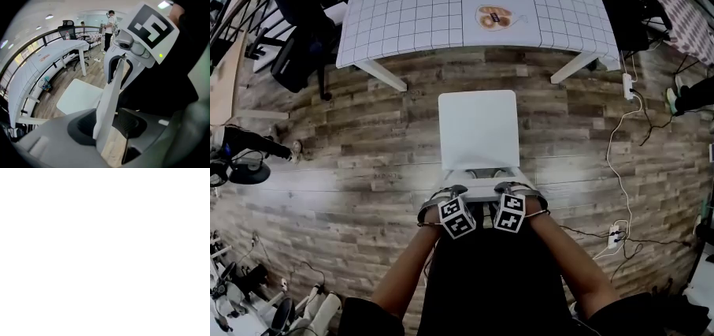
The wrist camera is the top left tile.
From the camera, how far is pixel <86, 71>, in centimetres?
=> About 121.8cm.
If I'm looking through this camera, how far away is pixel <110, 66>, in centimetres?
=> Looks like 12.4cm.
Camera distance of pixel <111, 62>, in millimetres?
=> Its depth is about 117mm.
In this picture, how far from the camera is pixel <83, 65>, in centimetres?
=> The depth is 89.4cm.
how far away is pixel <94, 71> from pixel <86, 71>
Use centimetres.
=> About 19.8cm apart.
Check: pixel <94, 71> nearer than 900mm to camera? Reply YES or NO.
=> NO
